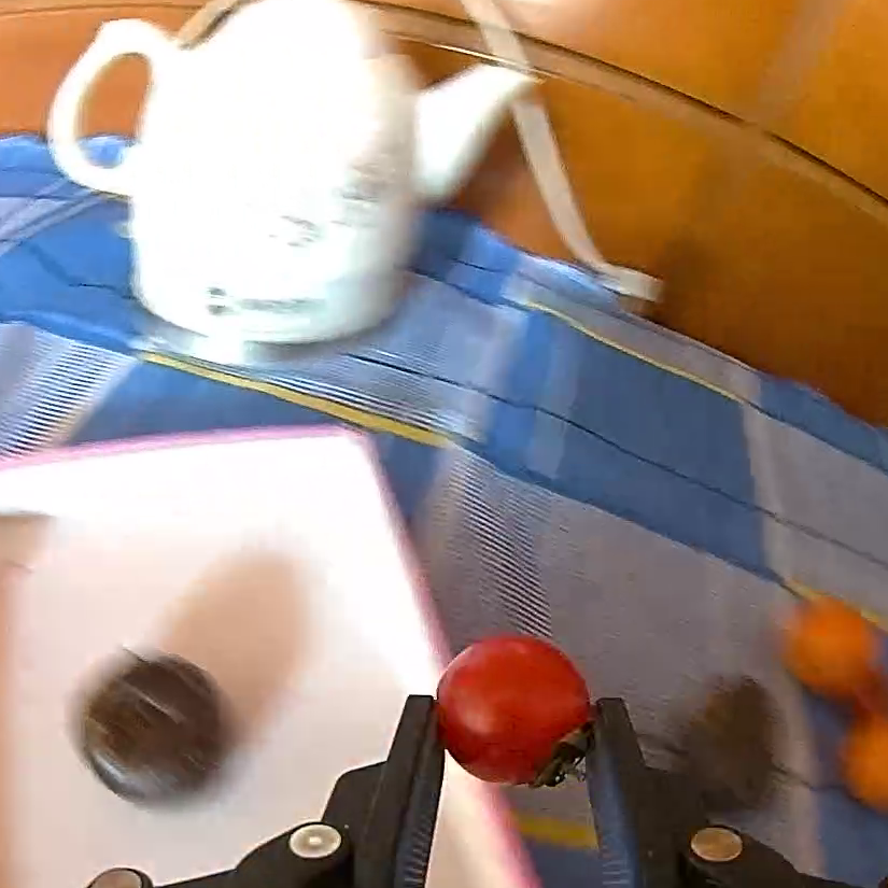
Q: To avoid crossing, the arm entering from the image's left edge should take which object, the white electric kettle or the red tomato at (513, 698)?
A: the white electric kettle
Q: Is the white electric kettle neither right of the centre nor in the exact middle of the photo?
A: yes
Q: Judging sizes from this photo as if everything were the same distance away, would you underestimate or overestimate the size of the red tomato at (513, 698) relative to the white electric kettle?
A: overestimate
